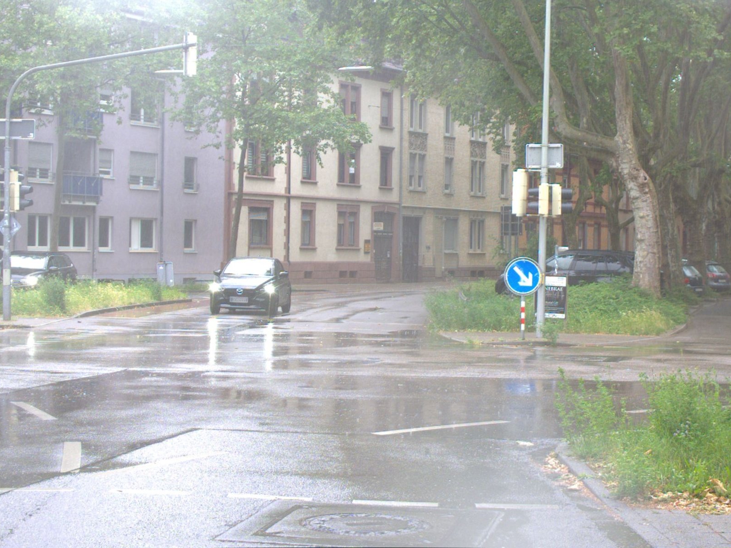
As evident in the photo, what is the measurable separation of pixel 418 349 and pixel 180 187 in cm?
4560

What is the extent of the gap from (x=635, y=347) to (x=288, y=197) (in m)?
49.8

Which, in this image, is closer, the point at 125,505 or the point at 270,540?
the point at 270,540

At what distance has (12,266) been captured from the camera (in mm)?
29838

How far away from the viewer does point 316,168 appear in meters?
78.5

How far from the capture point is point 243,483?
9935mm

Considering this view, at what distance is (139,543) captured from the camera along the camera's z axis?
7.83 m

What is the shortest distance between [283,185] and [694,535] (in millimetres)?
67742

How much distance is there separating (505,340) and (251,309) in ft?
48.0

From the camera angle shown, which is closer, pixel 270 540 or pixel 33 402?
pixel 270 540

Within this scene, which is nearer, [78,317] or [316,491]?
[316,491]

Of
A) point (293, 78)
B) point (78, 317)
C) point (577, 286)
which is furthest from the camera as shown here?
point (293, 78)

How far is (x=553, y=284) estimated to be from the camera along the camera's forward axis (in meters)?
27.4

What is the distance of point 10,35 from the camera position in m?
59.7

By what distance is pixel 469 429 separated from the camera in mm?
27635

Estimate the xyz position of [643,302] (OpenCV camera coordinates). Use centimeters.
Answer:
(623, 64, 3531)

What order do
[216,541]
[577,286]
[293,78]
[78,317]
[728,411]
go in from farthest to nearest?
[293,78] > [78,317] > [577,286] > [728,411] > [216,541]

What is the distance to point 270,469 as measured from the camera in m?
10.6

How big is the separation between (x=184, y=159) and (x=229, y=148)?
11.2 feet

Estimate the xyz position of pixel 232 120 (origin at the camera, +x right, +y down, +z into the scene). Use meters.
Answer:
(-5.47, -6.28, 64.29)

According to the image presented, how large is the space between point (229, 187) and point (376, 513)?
63.9m

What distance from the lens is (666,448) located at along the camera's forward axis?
10.7 meters

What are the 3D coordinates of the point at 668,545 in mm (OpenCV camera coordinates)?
(1579, 1409, 8207)
